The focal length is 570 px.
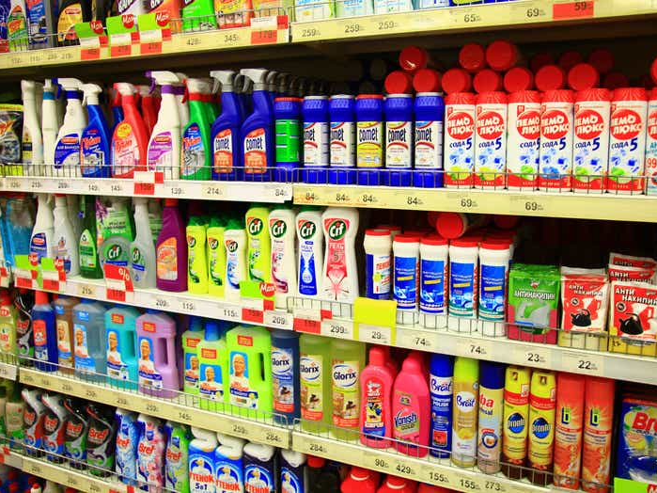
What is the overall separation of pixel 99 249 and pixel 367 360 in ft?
3.78

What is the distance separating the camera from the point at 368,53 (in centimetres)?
211

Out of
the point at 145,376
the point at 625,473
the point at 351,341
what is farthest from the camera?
the point at 145,376

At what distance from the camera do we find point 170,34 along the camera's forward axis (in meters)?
1.90

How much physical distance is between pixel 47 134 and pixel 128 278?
71 centimetres

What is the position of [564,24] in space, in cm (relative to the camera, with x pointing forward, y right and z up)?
(169, 70, 65)

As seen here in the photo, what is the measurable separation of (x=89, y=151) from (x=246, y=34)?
0.85m

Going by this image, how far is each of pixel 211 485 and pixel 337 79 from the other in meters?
1.60

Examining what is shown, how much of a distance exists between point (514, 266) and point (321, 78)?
1.16 meters

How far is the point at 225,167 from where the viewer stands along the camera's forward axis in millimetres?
1878

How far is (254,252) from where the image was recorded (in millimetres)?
1894

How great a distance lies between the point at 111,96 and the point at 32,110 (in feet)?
1.17

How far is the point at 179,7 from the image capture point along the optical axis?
1.94m

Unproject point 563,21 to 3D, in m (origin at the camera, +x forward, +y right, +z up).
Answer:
(1.37, 0.56, 0.54)

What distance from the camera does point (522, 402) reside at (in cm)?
154

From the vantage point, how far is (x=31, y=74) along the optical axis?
2.75 metres

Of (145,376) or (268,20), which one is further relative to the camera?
(145,376)

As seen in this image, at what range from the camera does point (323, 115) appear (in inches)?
66.9

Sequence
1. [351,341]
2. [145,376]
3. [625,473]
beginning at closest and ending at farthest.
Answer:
[625,473]
[351,341]
[145,376]

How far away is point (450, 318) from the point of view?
162 centimetres

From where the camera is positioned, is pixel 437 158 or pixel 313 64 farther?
pixel 313 64

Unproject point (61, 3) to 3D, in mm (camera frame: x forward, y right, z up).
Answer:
(2257, -1042, 949)

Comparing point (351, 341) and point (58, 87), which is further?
point (58, 87)
